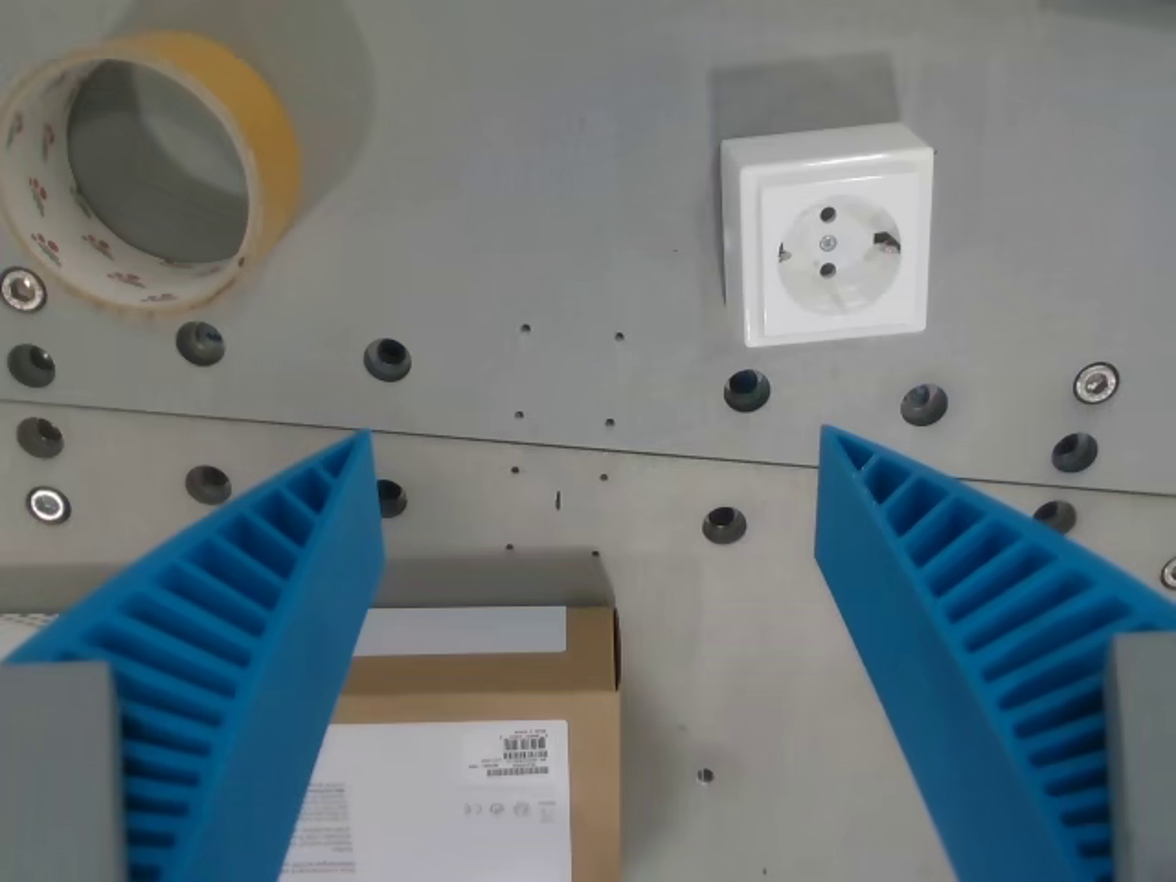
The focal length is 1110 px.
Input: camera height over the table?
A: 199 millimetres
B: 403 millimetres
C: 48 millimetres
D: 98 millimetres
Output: B
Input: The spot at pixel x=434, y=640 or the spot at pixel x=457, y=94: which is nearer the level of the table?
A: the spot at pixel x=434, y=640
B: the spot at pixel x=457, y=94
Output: B
